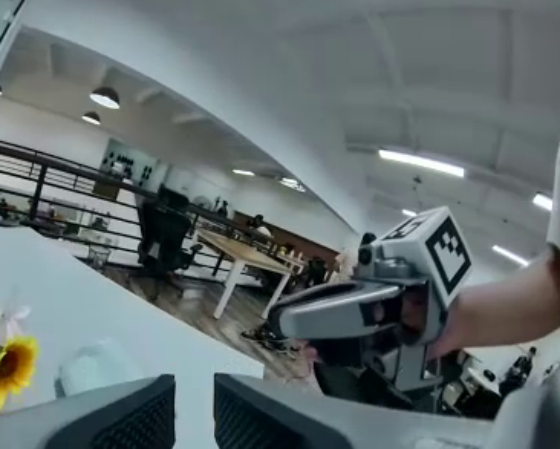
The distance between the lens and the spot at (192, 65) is 226.9 centimetres.
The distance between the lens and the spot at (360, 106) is 391.1 centimetres.
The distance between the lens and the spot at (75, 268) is 50.9 centimetres.
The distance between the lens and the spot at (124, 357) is 27.0 centimetres.
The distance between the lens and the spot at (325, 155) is 465.9 centimetres.
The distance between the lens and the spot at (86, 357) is 21.5 centimetres.
